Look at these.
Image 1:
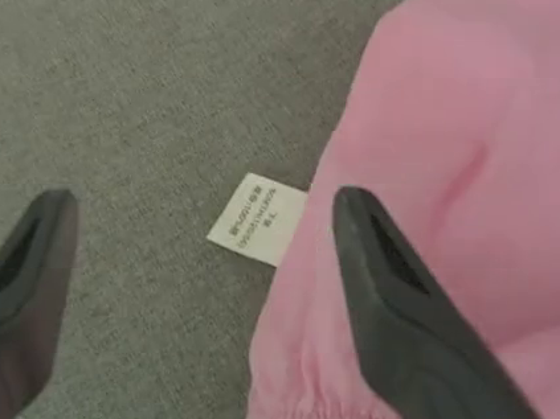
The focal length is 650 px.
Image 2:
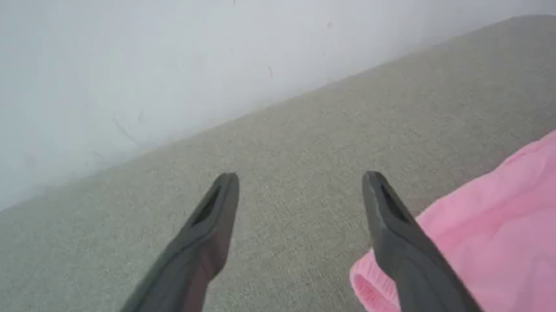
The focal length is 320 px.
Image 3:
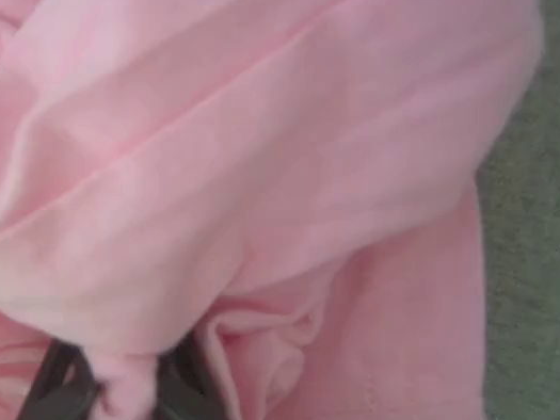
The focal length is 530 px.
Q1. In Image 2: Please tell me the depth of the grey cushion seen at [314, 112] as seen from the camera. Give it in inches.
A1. 16.8

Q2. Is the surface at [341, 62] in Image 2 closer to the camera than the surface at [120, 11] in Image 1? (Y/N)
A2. N.

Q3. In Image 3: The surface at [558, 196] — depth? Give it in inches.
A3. 4.9

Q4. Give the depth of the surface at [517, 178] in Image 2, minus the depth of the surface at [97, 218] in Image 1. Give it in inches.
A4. 1.3

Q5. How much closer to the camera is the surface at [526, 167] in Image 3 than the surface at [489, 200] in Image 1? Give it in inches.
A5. 2.7

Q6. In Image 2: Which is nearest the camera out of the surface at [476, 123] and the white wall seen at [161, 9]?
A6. surface at [476, 123]

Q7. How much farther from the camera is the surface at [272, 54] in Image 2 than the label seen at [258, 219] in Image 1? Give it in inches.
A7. 12.4

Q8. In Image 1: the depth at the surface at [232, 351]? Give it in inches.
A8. 8.0

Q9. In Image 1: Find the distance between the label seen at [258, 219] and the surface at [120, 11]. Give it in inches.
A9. 4.4

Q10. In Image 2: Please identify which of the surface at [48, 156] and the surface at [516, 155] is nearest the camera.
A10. surface at [516, 155]

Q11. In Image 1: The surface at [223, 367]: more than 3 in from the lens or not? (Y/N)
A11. Y.

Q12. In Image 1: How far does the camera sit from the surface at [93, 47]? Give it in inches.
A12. 9.9

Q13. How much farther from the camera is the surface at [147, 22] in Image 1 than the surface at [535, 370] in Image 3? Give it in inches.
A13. 5.3

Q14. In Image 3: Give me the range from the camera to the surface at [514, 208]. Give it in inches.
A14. 4.9

